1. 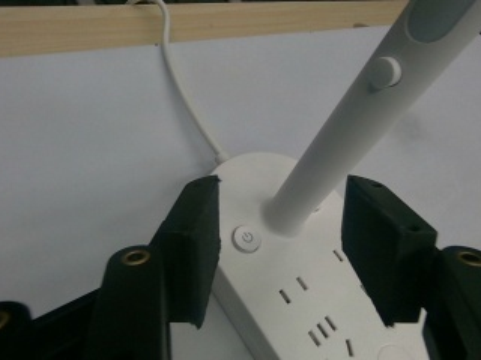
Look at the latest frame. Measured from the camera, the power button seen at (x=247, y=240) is 17.7 cm away.
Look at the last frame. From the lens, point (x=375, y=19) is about 51.0 cm away.
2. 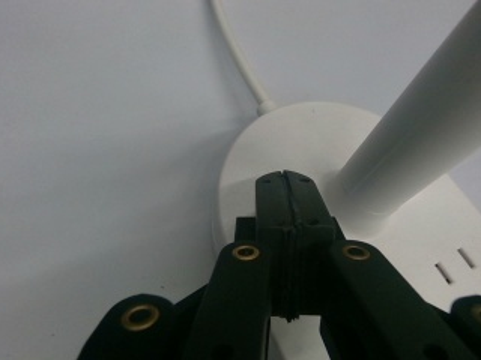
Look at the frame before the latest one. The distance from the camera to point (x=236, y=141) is 26.1 cm.
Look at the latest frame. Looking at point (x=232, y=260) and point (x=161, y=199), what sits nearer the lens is point (x=232, y=260).
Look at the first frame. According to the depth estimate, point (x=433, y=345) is 6.7 cm from the camera.
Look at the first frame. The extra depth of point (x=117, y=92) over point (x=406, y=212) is 17.5 cm.
